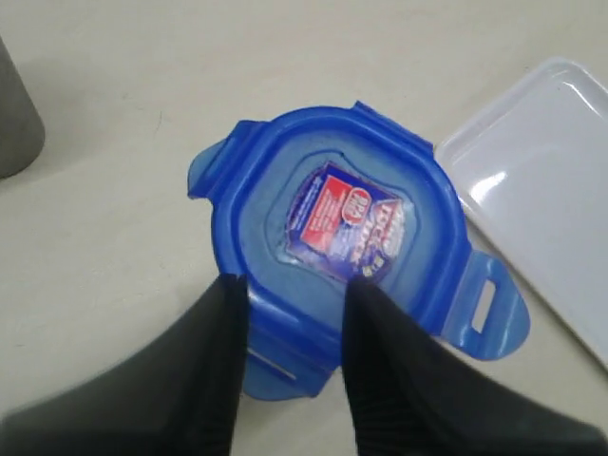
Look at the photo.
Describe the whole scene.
A blue plastic lid with side flaps and a red, white and blue label lies on a pale beige surface. Part of a white tray shows at the right, and part of a dark grey rounded object shows at the upper left. Two black gripper fingers reach in from the bottom.
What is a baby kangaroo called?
A joey
Give the depth of the blue lid near (342, 223) relative to the camera.
6 inches.
Give the 3D distance separating the blue lid near (342, 223) and pixel (498, 174).
11 inches.
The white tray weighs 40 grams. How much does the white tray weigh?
40 grams
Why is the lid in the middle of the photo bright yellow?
The lid isn't yellow; it is blue.
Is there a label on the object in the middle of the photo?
Yes, there is a label in the middle of it.
